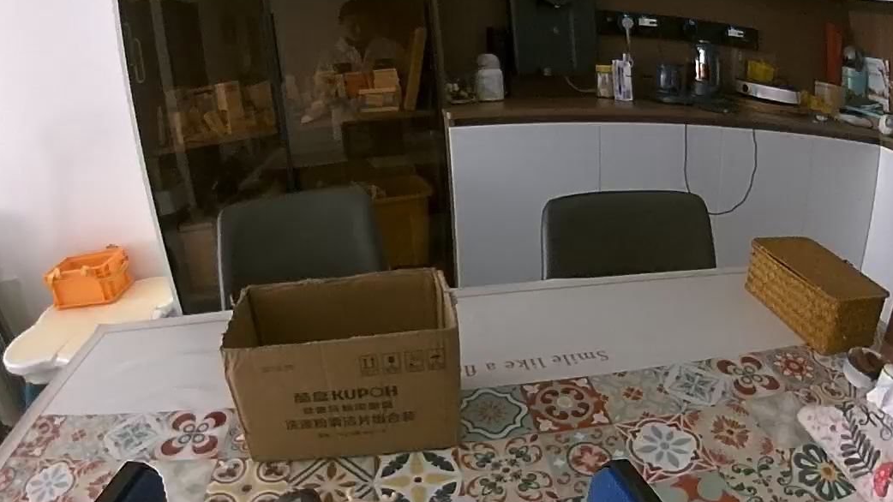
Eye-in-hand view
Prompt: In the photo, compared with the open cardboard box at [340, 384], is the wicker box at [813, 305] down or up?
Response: Up.

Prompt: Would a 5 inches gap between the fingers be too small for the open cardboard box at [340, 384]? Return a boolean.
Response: True

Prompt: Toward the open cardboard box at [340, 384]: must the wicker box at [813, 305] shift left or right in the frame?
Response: Left.

